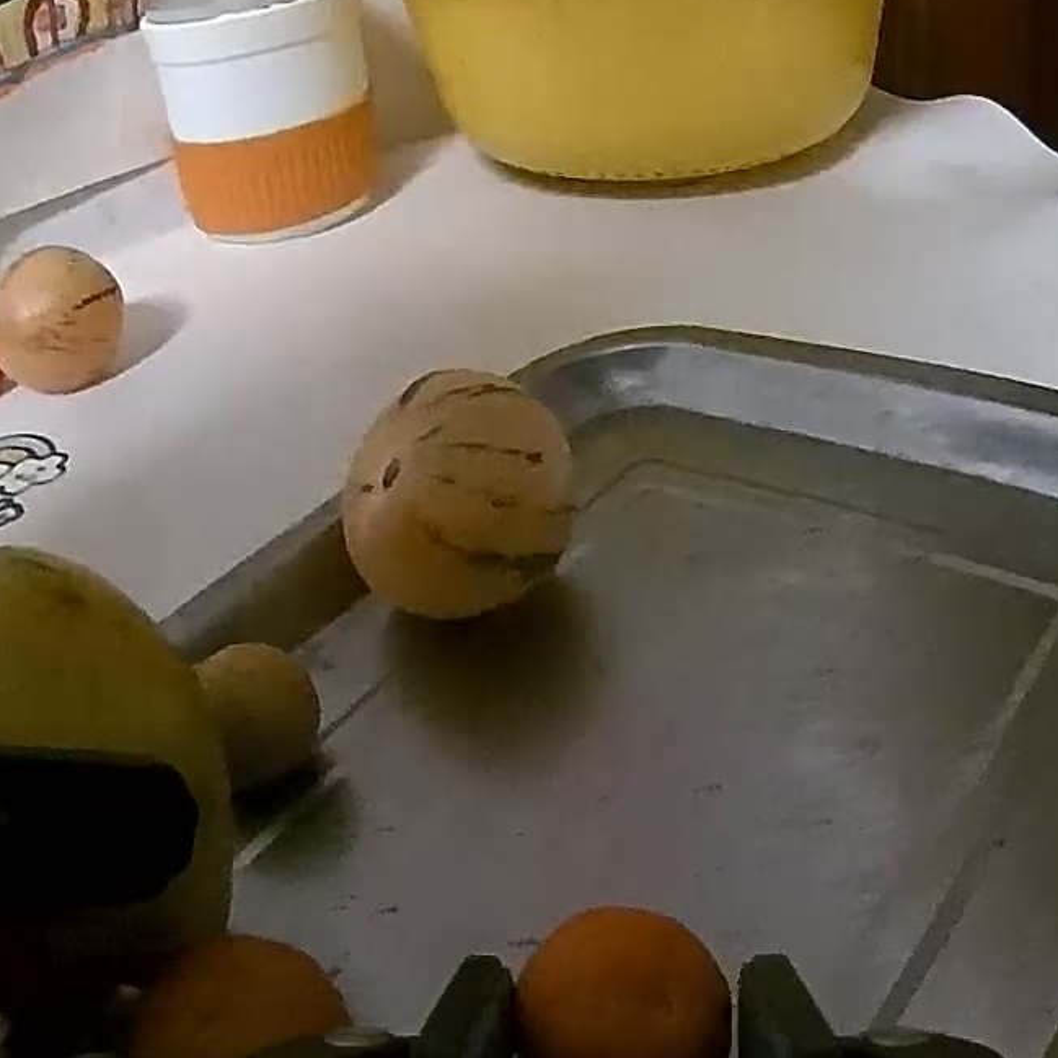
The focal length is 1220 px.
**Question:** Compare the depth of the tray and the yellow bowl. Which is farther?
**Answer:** the yellow bowl

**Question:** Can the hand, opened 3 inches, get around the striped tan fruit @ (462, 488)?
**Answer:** yes

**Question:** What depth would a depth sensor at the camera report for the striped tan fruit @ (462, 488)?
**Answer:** 8.7 inches

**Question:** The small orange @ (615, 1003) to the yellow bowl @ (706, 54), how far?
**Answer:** 13.3 inches

